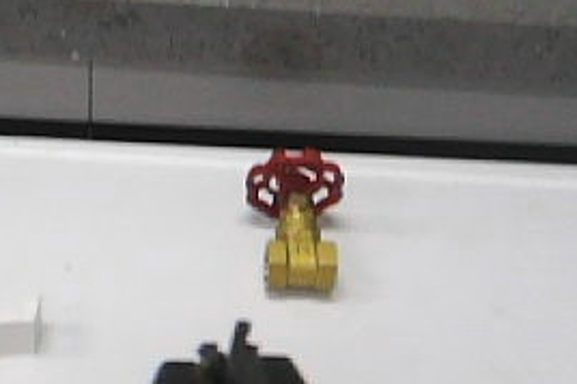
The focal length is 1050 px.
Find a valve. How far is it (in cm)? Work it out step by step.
Location: (296, 184)
Edges: (290, 288), (296, 150)
Size in pixels = √((296 - 290)² + (288 - 150)²) = 138 px
True size ≈ 7.3 cm
Distance = focal length × true size / size in pixels = 1050 × 7.3 / 138 = 55.5 cm
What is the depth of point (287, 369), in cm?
12.2
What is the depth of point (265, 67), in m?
0.59
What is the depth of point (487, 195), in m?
0.60
